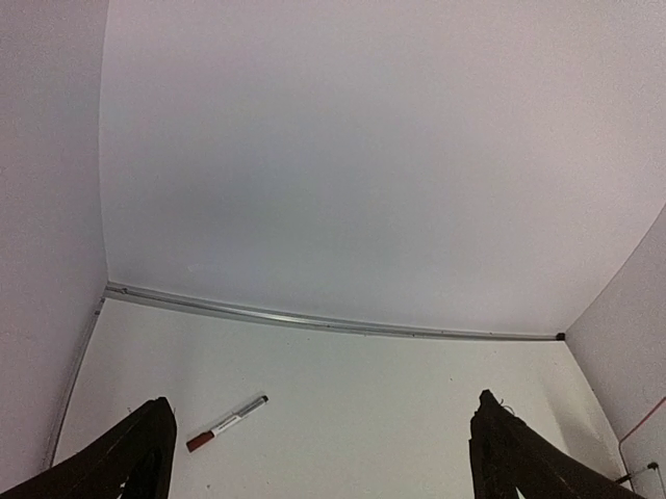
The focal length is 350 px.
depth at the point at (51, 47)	243 millimetres
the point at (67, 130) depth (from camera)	335 millimetres
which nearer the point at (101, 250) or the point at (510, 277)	the point at (101, 250)
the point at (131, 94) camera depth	393 millimetres
